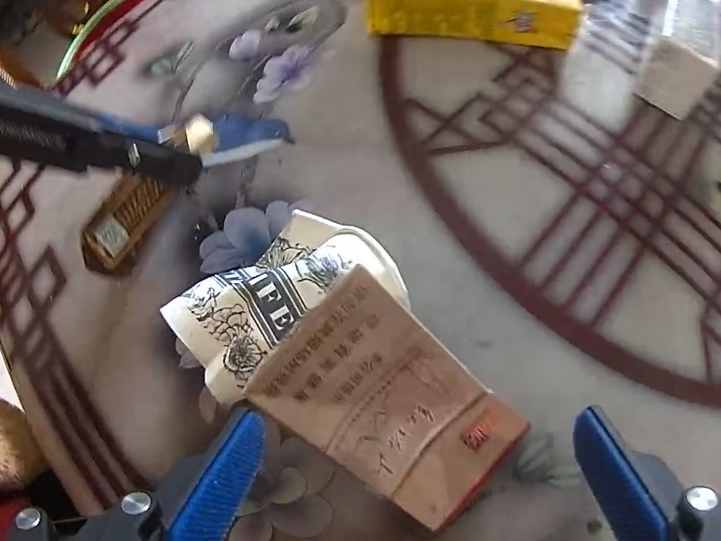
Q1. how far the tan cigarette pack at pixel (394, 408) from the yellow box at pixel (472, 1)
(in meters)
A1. Somewhere around 0.223 m.

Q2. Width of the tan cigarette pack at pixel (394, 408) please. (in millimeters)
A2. About 53 mm across.

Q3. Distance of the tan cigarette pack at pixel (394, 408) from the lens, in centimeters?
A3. 14.2 cm.

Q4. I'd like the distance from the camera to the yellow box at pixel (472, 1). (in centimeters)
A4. It's about 20.9 cm away.

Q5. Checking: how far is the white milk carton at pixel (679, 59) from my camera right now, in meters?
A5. 0.182 m, roughly.

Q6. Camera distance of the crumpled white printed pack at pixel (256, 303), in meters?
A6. About 0.143 m.

